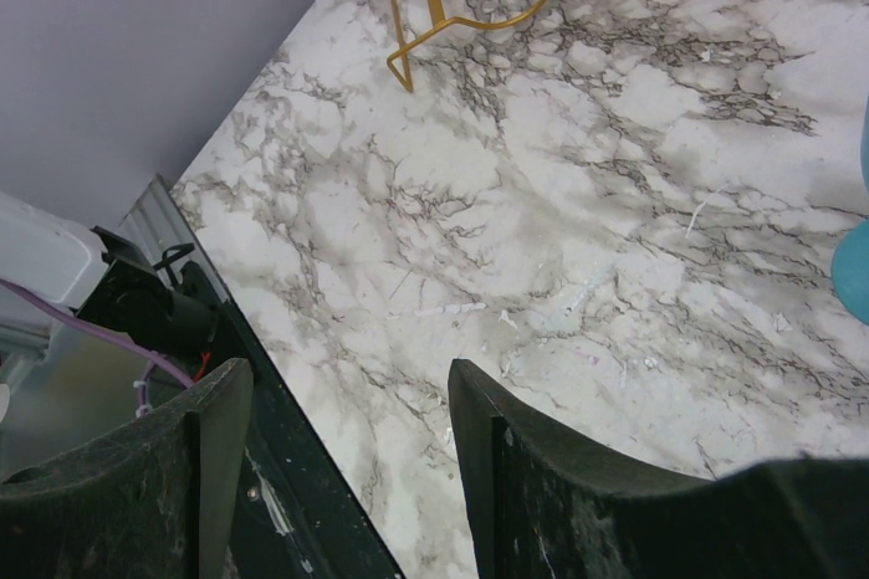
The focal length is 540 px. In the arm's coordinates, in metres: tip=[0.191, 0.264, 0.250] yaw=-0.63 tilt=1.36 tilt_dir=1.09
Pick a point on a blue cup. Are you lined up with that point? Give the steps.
Blue cup: pixel (863, 260)
Going straight down, the gripper lands at: (576, 469)
Gap right in the image ≈ 0.165 m
Gap up in the image ≈ 0.092 m
Image right, in the arm's axes = (cos(yaw), sin(yaw)) = (cos(-0.63), sin(-0.63)) = (0.808, -0.589)
Image up, in the arm's axes = (-sin(yaw), cos(yaw)) = (0.589, 0.808)
Move = gap right · image right + gap up · image up = 0.165 · (0.808, -0.589) + 0.092 · (0.589, 0.808) = (0.188, -0.023) m
Target = tip + move = (0.191, 0.264) + (0.188, -0.023) = (0.379, 0.241) m
Distance to move = √(0.188² + (-0.023)²) = 0.189 m
Lined up (within 0.02 m)? 0.189 ≥ 0.02, so no
